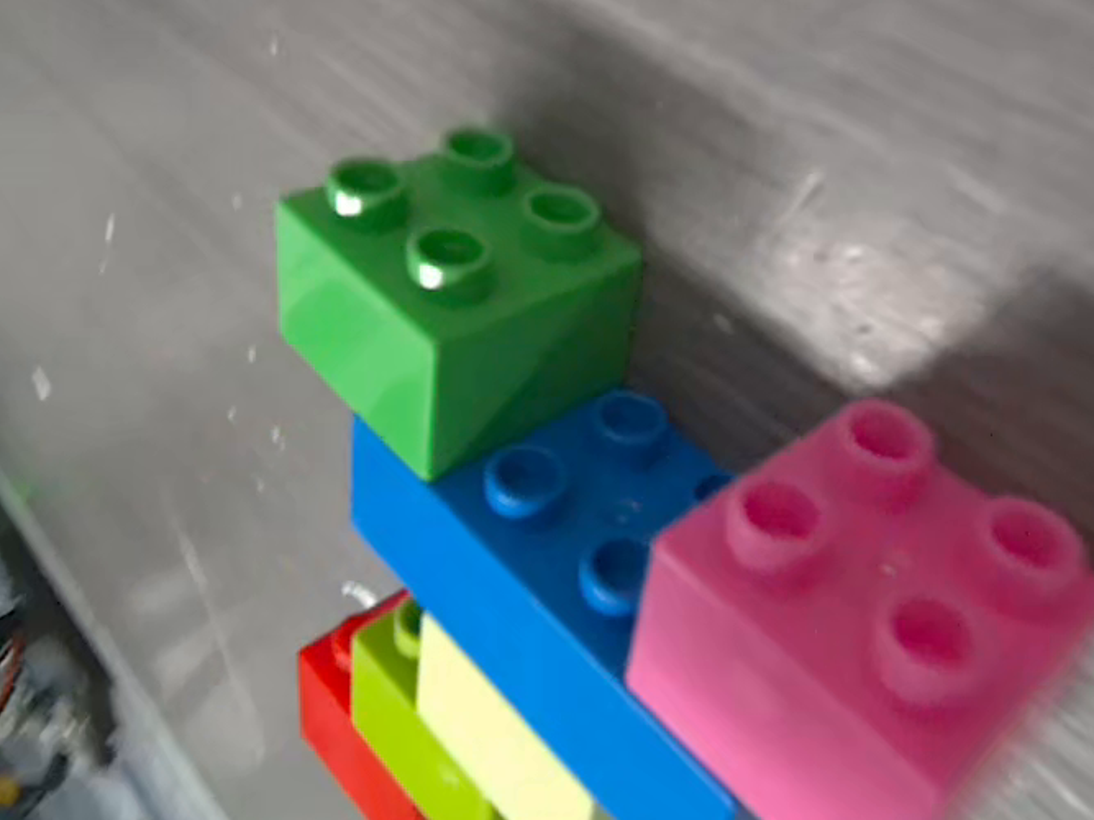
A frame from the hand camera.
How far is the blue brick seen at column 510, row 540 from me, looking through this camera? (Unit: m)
Estimated at 0.123 metres.
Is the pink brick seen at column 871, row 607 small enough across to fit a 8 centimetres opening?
Yes
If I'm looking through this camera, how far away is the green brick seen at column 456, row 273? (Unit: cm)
That's 12.1 centimetres.
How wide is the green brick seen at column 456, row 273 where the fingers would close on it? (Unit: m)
Around 0.039 metres across.
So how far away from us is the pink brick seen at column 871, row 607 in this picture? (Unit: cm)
Roughly 9.7 centimetres from the viewpoint.
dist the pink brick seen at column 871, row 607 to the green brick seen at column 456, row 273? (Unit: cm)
I'd say 5.6 centimetres.
